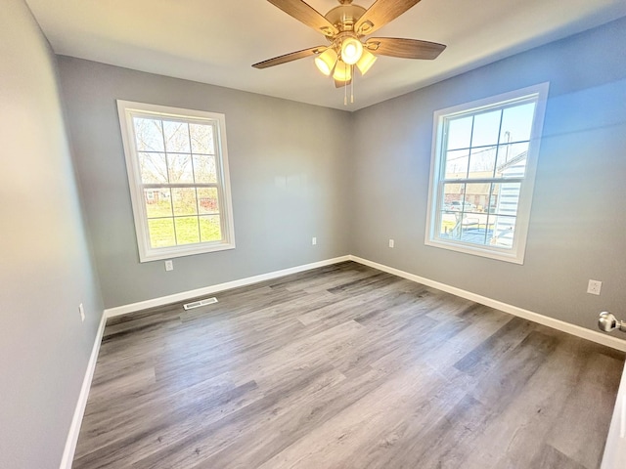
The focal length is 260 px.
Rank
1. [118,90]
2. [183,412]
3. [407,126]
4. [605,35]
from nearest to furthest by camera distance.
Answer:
[183,412], [605,35], [118,90], [407,126]

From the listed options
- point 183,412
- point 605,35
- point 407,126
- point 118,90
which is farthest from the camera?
point 407,126

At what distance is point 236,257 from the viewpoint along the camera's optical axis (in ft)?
11.0

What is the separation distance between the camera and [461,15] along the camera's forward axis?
1777 mm

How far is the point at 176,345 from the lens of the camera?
86.5 inches

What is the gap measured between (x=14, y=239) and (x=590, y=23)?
3788 mm

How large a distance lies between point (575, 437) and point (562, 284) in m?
1.40

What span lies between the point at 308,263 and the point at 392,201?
5.21 feet

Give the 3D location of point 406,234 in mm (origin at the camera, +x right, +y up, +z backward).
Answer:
(1307, 7, -3572)

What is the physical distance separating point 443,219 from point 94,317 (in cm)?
378

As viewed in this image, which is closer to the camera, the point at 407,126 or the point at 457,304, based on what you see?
the point at 457,304

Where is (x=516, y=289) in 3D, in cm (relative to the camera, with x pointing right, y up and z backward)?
(206, -56, -257)

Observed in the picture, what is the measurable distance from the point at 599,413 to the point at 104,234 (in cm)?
405

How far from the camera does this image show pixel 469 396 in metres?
1.63

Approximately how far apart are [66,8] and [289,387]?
290 centimetres

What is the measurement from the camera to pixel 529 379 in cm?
176

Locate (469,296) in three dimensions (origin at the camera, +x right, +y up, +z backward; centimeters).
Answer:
(181, -72, -296)

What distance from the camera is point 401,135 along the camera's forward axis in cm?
346

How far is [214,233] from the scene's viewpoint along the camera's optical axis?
3.22 metres

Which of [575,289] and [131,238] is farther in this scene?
[131,238]

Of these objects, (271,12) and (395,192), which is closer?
(271,12)

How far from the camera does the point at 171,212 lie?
9.61ft

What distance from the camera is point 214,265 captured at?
3.22 meters
